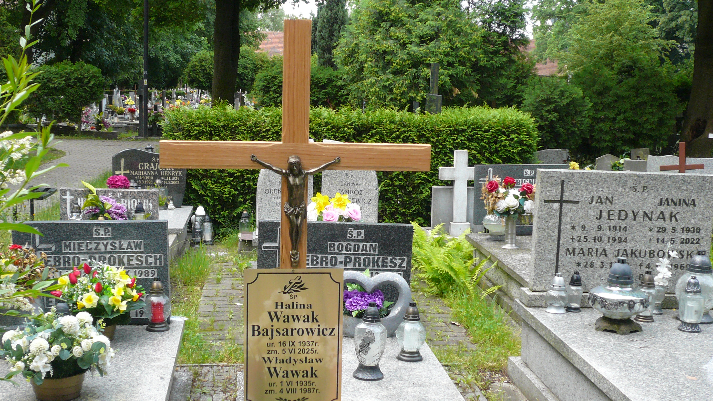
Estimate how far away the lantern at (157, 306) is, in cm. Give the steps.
Edge pixels: (157, 280), (157, 331)
Real span ≈ 25.1 cm
Apparent span = 331 - 280 = 51 px
Focal length ≈ 950 px
Depth = focal length × real span / apparent span = 950 × 25.1 / 51 = 467.5 cm
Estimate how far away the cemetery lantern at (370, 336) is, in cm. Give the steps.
Edge pixels: (370, 302), (369, 380)
Real span ≈ 32.4 cm
Apparent span = √((370 - 369)² + (380 - 302)²) = 78 px
Depth = focal length × real span / apparent span = 950 × 32.4 / 78 = 394.6 cm
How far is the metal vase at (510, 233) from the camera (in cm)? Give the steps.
Edge pixels: (510, 215), (510, 249)
Real span ≈ 23.6 cm
Apparent span = 249 - 215 = 34 px
Depth = focal length × real span / apparent span = 950 × 23.6 / 34 = 659.4 cm
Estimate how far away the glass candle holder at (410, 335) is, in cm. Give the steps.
Edge pixels: (410, 302), (410, 361)
Real span ≈ 26.9 cm
Apparent span = 361 - 302 = 59 px
Depth = focal length × real span / apparent span = 950 × 26.9 / 59 = 433.1 cm
